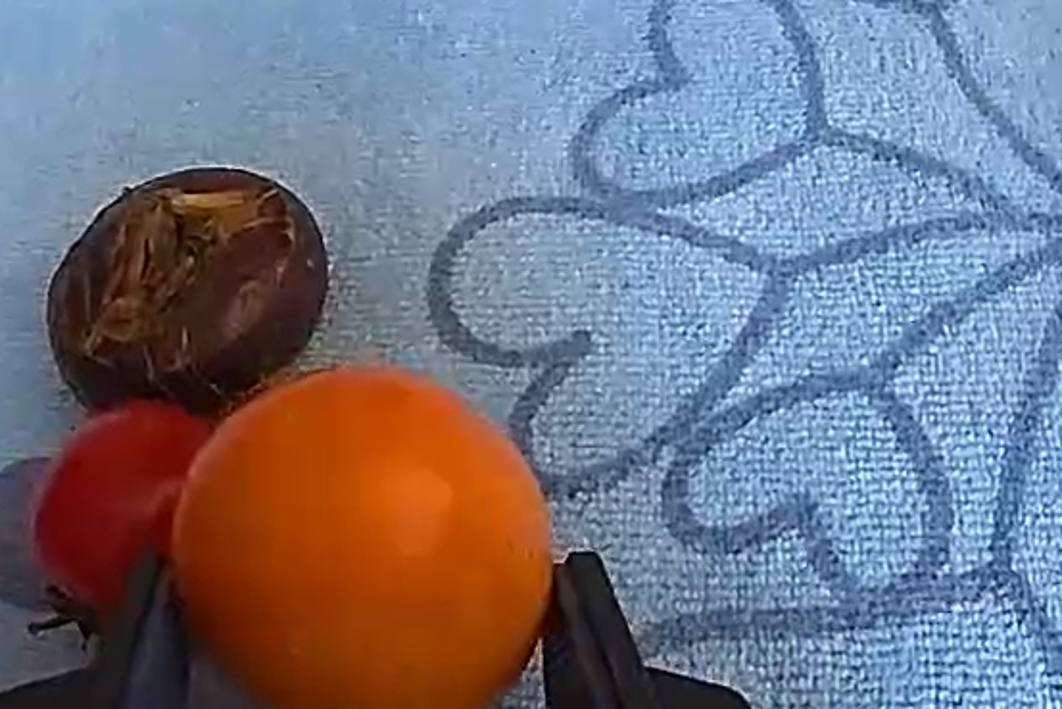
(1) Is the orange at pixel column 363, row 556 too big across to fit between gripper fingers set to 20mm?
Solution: yep
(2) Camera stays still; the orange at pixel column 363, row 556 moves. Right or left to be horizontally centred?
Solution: right
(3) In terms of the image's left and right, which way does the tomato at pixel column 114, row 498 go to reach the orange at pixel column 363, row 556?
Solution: right
